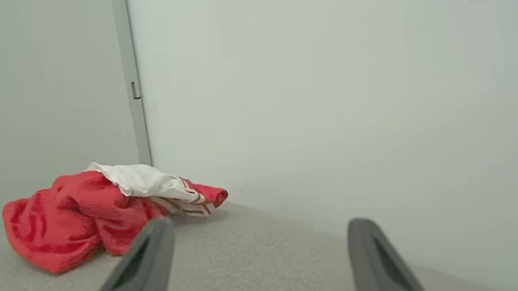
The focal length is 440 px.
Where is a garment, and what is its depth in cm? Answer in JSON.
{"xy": [78, 216], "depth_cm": 44.7}
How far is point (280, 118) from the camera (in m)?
0.71
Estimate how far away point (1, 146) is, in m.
0.76
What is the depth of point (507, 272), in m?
0.53
